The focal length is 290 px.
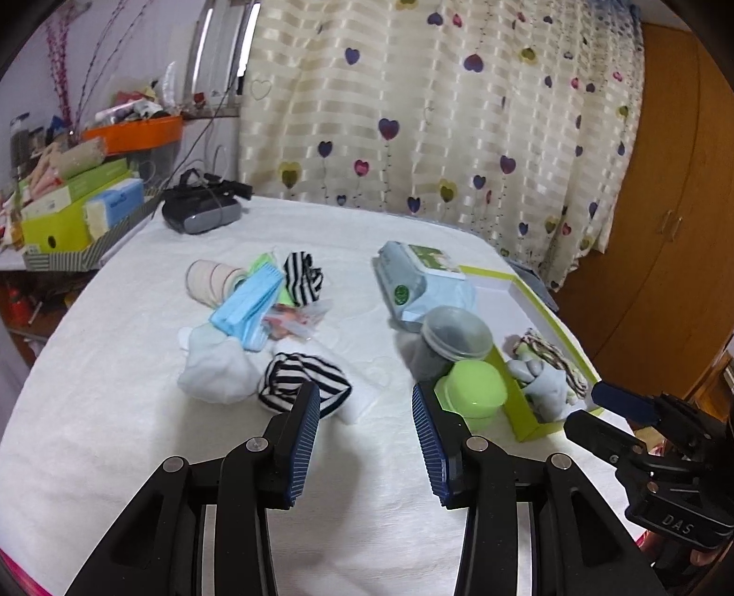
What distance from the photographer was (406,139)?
698 mm

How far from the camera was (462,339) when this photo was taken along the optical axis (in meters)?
0.247

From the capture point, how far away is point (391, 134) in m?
0.713

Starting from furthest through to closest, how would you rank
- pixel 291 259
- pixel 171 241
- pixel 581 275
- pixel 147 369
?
pixel 581 275
pixel 171 241
pixel 291 259
pixel 147 369

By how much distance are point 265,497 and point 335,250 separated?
0.415 metres

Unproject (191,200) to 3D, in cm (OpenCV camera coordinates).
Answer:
(-28.6, -16.3, 39.2)

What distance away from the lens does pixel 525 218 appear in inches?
35.36

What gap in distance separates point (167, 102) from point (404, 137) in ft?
2.244

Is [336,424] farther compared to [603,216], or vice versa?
[603,216]

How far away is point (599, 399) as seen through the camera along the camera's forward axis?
14.6 cm

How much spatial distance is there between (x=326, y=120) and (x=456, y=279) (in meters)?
0.561

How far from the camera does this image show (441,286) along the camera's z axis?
0.305 metres

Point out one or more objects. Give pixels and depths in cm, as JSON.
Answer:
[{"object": "pale grey-white sock", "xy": [215, 371], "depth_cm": 18.9}, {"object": "white-covered table", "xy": [131, 441], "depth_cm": 14.7}, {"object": "black-and-white striped fabric roll", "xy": [290, 372], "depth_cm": 20.4}]

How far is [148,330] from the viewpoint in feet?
0.789

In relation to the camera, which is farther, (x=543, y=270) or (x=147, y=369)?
(x=543, y=270)

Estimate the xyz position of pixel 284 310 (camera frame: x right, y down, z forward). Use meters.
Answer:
(-0.075, 0.011, 0.254)

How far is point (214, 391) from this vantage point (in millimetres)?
186

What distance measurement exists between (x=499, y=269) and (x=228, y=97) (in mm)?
850
